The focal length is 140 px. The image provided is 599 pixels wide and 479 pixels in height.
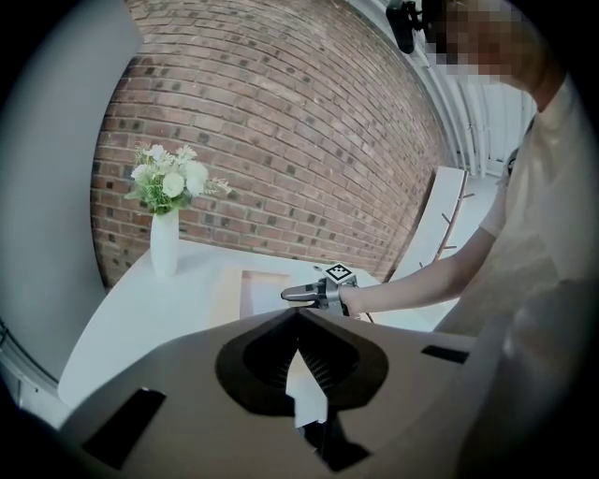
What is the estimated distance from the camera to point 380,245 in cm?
106.7

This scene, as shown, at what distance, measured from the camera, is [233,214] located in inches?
21.88

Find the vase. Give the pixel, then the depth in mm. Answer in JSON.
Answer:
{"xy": [165, 238], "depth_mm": 268}

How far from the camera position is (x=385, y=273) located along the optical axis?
1.315m

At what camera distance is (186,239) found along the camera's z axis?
50.9cm

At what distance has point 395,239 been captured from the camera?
114.3 centimetres

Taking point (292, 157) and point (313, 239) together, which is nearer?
point (292, 157)

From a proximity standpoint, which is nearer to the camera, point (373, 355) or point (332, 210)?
point (373, 355)

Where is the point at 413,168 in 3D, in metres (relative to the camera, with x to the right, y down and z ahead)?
(0.954, -0.576, 0.896)

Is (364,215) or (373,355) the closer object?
(373,355)

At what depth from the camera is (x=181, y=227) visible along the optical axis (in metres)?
0.484

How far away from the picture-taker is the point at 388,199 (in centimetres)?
89.6

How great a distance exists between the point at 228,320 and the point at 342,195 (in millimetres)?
734

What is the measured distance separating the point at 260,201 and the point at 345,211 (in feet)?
1.577

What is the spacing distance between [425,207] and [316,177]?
4.609 feet

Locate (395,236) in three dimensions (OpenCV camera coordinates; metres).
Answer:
(0.883, -0.024, 1.119)

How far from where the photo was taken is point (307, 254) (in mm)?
793

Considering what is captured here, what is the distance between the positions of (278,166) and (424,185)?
142.9cm
